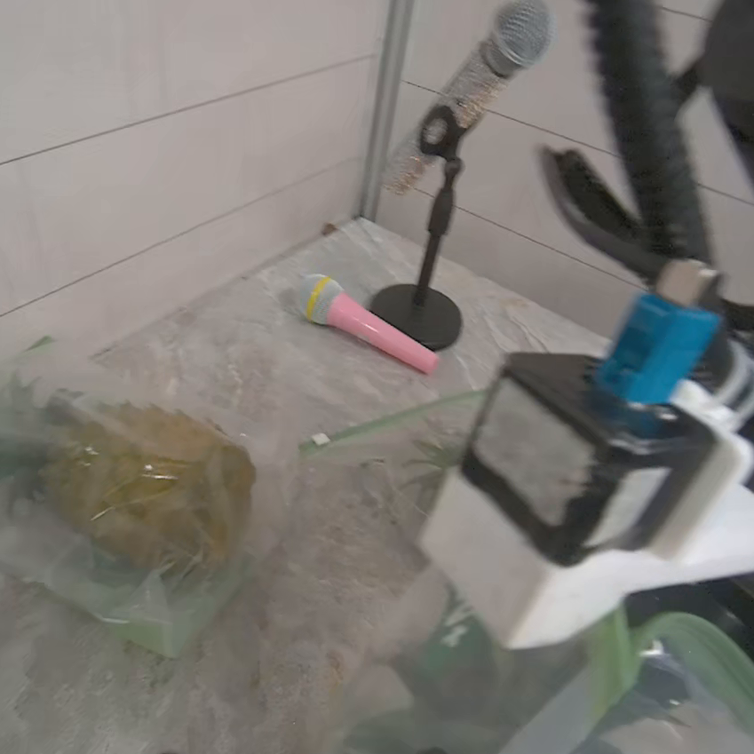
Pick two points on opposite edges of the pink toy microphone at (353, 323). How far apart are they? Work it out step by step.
Real size ≈ 16.0 cm
Edges: (301, 285), (419, 371)
Apparent size = √((419 - 301)² + (371 - 285)²) = 146 px
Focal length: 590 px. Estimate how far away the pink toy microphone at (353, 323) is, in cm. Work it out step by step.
Depth = focal length × real size / apparent size = 590 × 16.0 / 146 = 64.7 cm
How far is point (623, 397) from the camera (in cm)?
10.6
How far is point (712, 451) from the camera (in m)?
0.106
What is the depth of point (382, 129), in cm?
82.8
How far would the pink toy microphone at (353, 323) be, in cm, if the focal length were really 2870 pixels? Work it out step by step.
Depth = focal length × real size / apparent size = 2870 × 16.0 / 146 = 314.5 cm
